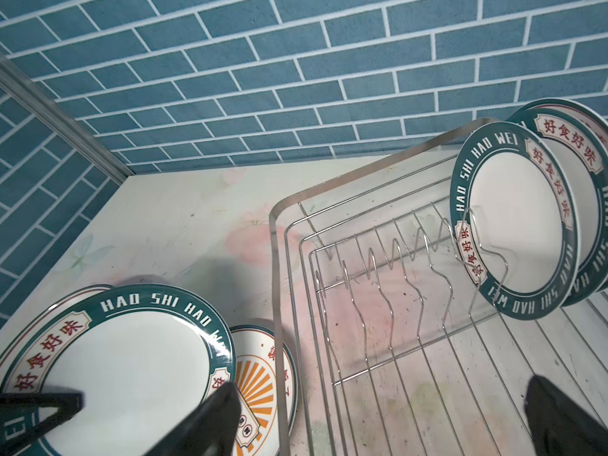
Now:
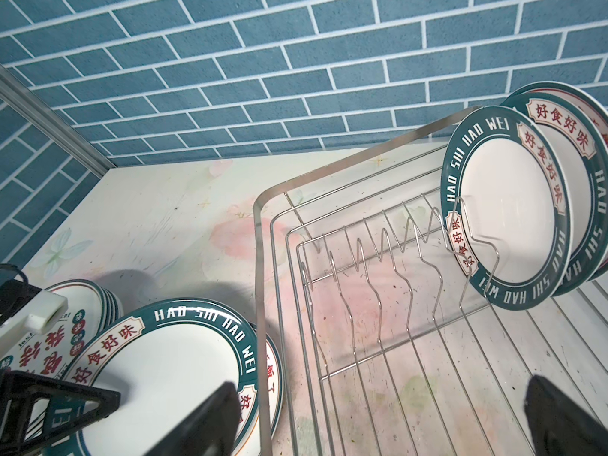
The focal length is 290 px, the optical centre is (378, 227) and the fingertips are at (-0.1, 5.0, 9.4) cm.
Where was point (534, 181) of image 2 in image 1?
[542, 195]
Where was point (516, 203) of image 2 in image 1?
[524, 216]
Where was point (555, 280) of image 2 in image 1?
[563, 291]
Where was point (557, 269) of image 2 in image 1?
[565, 281]
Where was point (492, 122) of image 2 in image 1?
[500, 137]
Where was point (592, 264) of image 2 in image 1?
[600, 276]
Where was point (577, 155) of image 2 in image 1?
[584, 170]
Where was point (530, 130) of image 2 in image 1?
[538, 146]
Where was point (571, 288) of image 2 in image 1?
[580, 298]
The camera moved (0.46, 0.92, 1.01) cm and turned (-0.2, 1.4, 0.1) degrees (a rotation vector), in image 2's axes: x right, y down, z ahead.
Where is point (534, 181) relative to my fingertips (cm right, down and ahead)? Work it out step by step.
Match in image 1: (542, 195)
Lens distortion: small
With the camera's turn undone = (542, 195) rotated by (0.2, -1.4, -0.1) degrees = (533, 194)
Parallax in y = 194 - 181 = 13 px
Pixels from centre = 194 - 227 = -33 px
Depth = (focal length · move down - pixels from centre · move ahead) / parallax = (290 · 0.92 - (-33) · 1.01) / 13 = (266.8 - (-33.33)) / 13 = 300.13 / 13 = 23.1 cm
Right of the camera ≈ 12.4 cm
Down from the camera ≈ -3.5 cm
From the fingertips = (right, down, depth) - fingertips = (12.4, -3.5, 23.1) - (-0.1, 5.0, 9.4) = (12.5, -8.5, 13.7) cm
Between the fingers? no
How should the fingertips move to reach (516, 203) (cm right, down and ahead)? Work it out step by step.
Match in image 1: (524, 216)
Lens distortion: small, but non-square pixels can throw off triangulation
Depth ≈ 26.8 cm
Right of the camera = (x - centre x) · depth / focal length = (516 - 378) · 26.8 / 290 = 12.8 cm
Down from the camera = (y - centre y) · depth / focal length = (203 - 227) · 26.8 / 290 = -2.2 cm
From the fingertips = (right, down, depth) - fingertips = (12.8, -2.2, 26.8) - (-0.1, 5.0, 9.4) = (12.9, -7.2, 17.4) cm
Between the fingers? no
